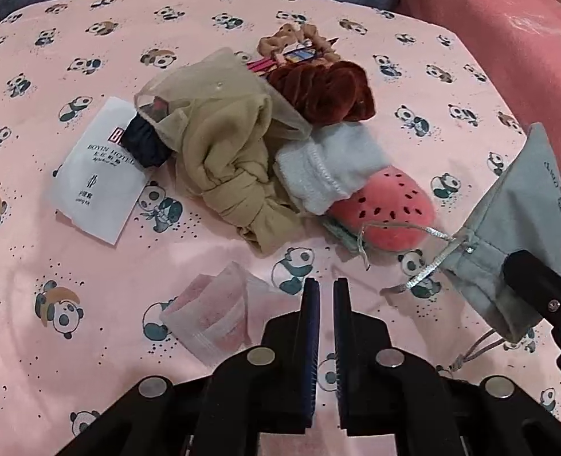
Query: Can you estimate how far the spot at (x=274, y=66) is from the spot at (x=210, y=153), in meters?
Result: Straight line: 0.127 meters.
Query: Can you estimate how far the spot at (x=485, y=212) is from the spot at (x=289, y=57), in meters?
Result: Straight line: 0.197 meters.
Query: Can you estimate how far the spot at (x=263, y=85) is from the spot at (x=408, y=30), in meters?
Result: Straight line: 0.351 meters.
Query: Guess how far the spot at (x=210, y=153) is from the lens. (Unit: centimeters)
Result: Depth: 16.7 centimeters.
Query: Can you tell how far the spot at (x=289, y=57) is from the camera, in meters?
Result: Maybe 0.262 meters.
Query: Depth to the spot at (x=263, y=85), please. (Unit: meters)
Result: Around 0.151 meters.
